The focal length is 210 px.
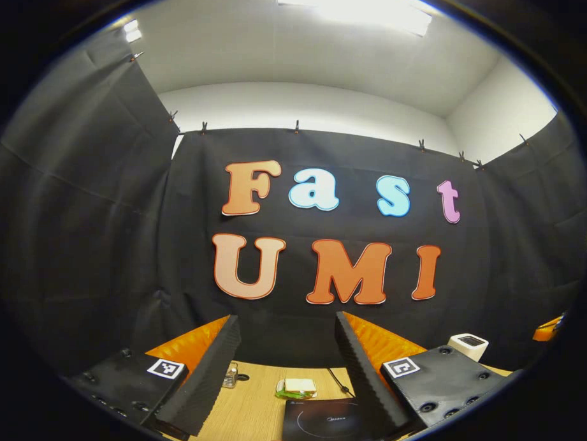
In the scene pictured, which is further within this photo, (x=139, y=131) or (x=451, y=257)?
(x=451, y=257)

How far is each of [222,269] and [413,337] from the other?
93.2 cm

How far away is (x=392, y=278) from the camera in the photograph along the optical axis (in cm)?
74.2

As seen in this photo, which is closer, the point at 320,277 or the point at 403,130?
the point at 320,277

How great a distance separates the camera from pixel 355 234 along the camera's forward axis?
788mm

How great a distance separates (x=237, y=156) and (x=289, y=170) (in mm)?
272

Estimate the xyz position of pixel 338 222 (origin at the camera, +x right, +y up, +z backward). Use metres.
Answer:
(0.183, -0.009, -0.806)

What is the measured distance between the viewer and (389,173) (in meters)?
0.873

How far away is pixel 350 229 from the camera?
2.611 feet

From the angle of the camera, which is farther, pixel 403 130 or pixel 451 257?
pixel 403 130

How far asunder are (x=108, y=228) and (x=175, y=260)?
1.167 feet

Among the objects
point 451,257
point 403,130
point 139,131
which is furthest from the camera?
point 403,130

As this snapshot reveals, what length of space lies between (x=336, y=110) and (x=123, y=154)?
1.880 m

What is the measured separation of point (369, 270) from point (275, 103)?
1.909m

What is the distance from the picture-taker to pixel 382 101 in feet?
5.902

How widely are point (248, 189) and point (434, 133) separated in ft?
7.617

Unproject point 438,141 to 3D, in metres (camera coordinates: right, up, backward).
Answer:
(1.704, 1.041, -1.747)

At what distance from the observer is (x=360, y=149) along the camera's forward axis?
923 millimetres

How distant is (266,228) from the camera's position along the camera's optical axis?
81.3 centimetres

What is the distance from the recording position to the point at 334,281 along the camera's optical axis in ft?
2.425

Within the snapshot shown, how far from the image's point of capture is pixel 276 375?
0.591m

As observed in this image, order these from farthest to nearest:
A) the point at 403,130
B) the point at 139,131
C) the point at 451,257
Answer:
the point at 403,130 → the point at 451,257 → the point at 139,131

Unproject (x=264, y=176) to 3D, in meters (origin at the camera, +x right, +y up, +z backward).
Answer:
(-0.129, 0.223, -0.880)
